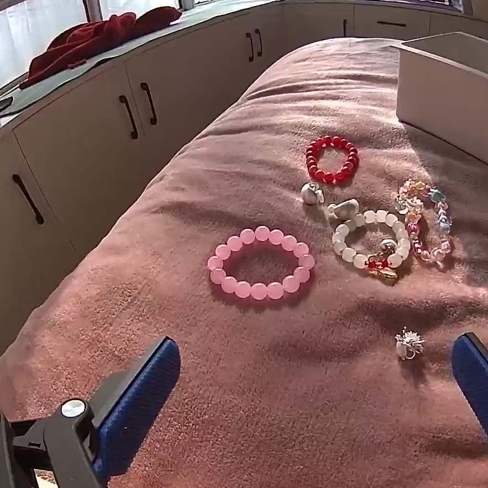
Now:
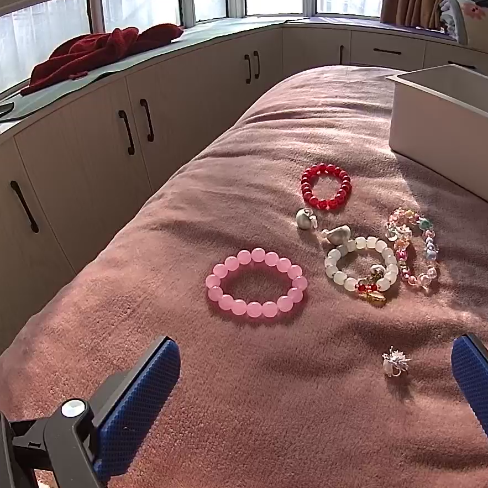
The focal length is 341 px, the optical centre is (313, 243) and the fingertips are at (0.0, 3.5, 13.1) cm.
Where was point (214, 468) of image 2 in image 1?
[219, 462]
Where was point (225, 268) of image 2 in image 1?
[227, 249]
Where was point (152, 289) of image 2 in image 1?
[152, 274]
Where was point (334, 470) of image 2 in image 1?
[345, 461]
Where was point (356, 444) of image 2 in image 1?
[368, 433]
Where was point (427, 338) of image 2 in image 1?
[442, 317]
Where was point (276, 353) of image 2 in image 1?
[282, 338]
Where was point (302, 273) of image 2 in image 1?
[309, 251]
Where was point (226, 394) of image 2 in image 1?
[231, 383]
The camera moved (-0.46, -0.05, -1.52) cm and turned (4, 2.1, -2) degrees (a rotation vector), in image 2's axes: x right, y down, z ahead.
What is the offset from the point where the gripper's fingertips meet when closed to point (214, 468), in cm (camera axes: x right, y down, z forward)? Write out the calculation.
Match in image 1: (219, 462)
Lens distortion: too large to triangulate
Depth ≈ 16.4 cm
Right of the camera ≈ -5.9 cm
Down from the camera ≈ 13.4 cm
Offset = (right, down, depth) - fingertips = (-5.9, 13.4, 16.4) - (0.0, 3.5, 13.1) = (-5.9, 9.9, 3.3) cm
Would the fingertips close on that exact spot? no
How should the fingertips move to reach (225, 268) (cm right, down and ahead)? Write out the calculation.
Match in image 1: (227, 249)
Lens distortion: too large to triangulate
Depth ≈ 28.2 cm
Right of the camera ≈ -7.5 cm
Down from the camera ≈ 2.1 cm
Offset = (right, down, depth) - fingertips = (-7.5, 2.1, 28.2) - (0.0, 3.5, 13.1) = (-7.5, -1.4, 15.1) cm
Would the fingertips close on that exact spot? no
